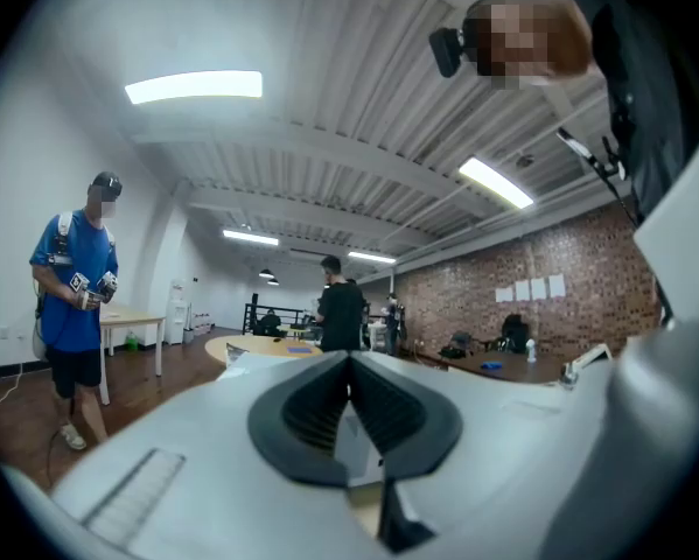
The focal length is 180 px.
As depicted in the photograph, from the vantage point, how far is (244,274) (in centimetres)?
474.1

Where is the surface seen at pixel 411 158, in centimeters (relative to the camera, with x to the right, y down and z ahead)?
(73.4, -141.1, 172.6)

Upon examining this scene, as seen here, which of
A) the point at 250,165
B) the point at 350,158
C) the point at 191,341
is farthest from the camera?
the point at 191,341

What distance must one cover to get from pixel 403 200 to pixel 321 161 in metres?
1.408

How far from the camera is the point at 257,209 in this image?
8.416 feet

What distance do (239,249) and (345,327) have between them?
4642mm

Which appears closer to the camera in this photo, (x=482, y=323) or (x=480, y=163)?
(x=480, y=163)

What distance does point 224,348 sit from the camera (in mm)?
1123

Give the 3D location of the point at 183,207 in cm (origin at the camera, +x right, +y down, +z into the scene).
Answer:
(-281.4, -119.8, 214.7)

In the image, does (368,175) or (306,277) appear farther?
(306,277)

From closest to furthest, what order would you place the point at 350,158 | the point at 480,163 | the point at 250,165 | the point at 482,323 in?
the point at 480,163 → the point at 350,158 → the point at 250,165 → the point at 482,323

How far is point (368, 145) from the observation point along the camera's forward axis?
1588 millimetres

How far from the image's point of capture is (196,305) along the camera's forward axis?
3313mm

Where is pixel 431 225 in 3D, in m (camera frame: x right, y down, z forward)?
(1.677, -1.093, 3.321)

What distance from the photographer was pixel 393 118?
1.256 meters

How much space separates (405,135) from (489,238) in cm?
229.7

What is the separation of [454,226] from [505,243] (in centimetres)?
114.1

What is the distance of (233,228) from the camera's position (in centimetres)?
374.5

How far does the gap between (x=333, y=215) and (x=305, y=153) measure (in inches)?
59.50

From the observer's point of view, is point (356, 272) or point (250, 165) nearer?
point (250, 165)

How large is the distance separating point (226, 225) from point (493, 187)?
500.8 cm

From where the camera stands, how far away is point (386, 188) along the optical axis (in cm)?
234.6

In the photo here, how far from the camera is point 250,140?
4.119ft
